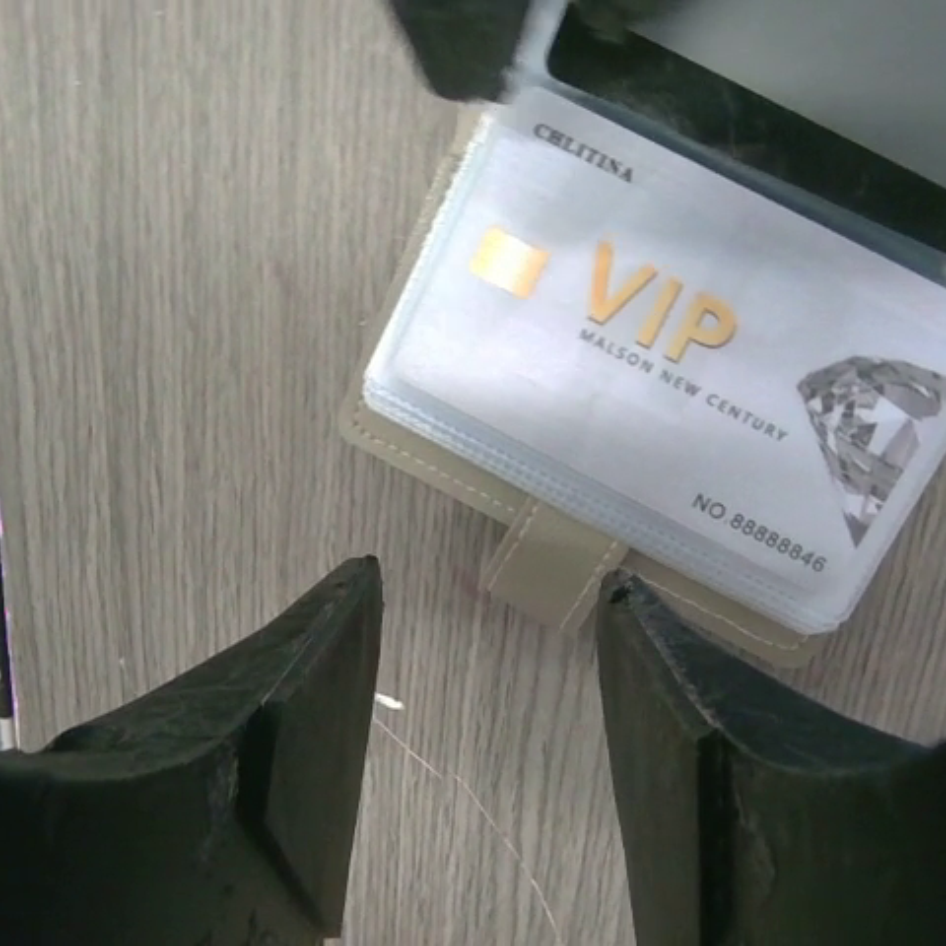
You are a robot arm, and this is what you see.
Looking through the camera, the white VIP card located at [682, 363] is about 14.4 cm away.
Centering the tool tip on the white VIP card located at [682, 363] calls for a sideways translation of 3.4 cm right.
